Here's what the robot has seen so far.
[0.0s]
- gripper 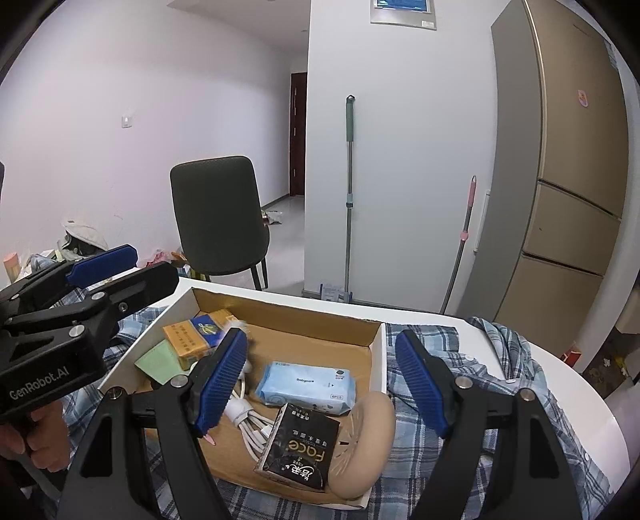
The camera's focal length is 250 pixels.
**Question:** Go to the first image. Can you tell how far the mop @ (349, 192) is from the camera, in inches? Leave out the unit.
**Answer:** 46.8

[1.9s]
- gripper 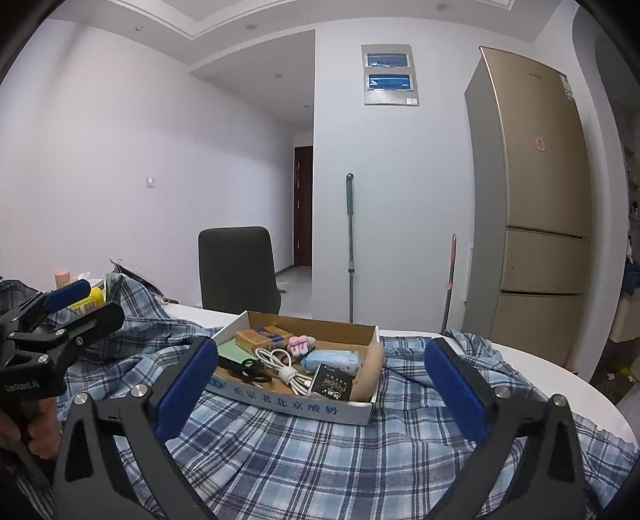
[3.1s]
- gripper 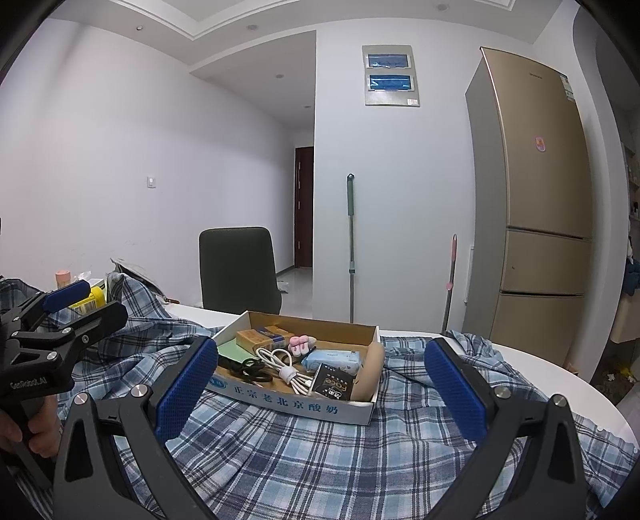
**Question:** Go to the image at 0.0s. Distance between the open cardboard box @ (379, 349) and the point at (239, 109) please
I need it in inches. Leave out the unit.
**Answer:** 117.9

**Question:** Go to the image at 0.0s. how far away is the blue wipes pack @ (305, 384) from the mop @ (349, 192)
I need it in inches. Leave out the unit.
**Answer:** 43.9

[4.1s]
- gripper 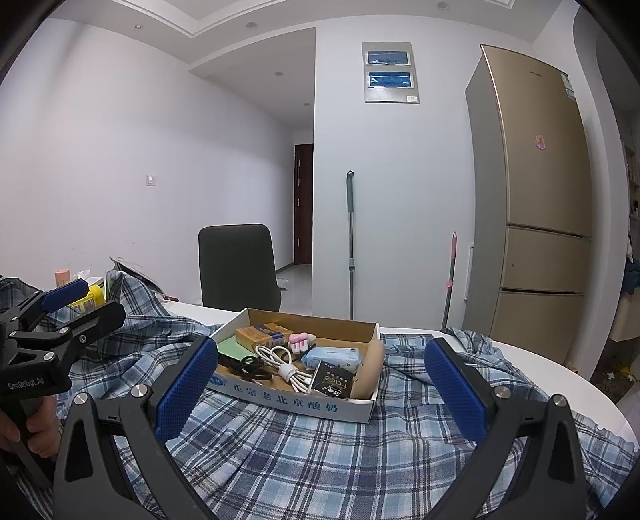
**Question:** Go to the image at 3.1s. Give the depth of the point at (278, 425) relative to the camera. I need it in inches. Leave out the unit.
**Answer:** 9.2

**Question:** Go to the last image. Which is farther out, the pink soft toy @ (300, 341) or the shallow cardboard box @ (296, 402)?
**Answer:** pink soft toy

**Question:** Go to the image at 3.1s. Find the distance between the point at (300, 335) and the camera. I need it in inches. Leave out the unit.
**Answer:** 16.9

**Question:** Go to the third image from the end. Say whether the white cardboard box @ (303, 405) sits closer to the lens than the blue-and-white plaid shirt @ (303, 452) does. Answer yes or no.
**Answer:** no

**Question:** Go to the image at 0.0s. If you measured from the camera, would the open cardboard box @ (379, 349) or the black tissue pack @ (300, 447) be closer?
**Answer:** black tissue pack

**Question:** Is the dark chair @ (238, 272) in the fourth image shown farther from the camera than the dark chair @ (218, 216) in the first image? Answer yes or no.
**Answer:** yes

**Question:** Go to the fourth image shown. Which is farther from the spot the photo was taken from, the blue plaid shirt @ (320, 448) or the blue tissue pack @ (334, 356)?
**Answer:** blue tissue pack

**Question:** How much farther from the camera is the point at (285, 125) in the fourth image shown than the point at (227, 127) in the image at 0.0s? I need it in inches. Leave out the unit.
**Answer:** 56.8

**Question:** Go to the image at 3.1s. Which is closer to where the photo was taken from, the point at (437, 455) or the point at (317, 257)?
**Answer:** point at (437, 455)

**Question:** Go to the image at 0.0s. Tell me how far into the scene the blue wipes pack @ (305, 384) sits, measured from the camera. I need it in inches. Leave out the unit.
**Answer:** 7.7

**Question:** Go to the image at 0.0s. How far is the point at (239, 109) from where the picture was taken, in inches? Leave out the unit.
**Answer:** 91.1

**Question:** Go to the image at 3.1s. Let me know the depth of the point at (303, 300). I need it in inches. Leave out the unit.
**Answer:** 115.6

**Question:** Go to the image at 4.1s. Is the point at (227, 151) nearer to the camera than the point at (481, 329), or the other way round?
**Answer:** point at (481, 329)

